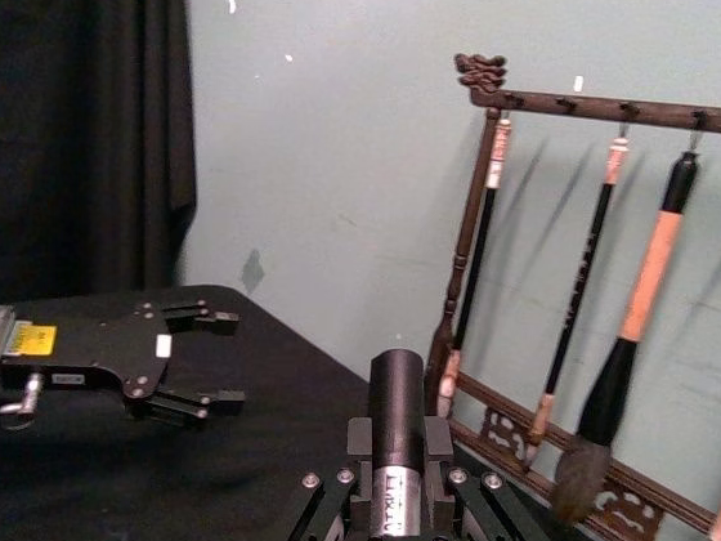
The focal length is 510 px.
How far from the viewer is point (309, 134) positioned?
2.251 feet

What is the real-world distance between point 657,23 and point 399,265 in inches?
12.72

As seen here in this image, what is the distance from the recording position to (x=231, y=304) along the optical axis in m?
0.803

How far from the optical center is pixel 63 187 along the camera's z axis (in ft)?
2.954

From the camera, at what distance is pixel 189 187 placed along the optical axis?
965 millimetres

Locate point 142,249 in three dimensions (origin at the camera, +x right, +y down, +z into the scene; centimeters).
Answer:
(-41.5, -4.1, 97.5)

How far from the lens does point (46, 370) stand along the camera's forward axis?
0.317m

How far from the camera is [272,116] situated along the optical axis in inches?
29.68

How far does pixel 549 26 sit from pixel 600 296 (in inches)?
8.96

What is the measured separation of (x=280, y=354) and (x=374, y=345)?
12.9cm

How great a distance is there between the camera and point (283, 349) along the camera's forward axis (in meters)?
0.675

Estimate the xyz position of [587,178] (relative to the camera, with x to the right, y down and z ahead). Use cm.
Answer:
(18.2, -7.4, 39.9)

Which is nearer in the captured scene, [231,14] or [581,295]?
[581,295]

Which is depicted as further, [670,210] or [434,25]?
[434,25]

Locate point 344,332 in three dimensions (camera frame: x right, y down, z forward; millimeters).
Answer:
(-20, 81, 656)

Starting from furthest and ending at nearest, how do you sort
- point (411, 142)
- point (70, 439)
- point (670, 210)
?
point (411, 142) > point (70, 439) > point (670, 210)

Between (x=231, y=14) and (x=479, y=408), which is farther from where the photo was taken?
(x=231, y=14)

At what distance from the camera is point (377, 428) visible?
154 mm

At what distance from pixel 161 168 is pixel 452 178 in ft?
2.103

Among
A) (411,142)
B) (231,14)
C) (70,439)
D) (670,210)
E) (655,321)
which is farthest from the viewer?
(231,14)

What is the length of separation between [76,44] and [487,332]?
0.826 metres

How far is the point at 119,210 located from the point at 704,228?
901 millimetres

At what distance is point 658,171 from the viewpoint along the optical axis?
0.359 meters
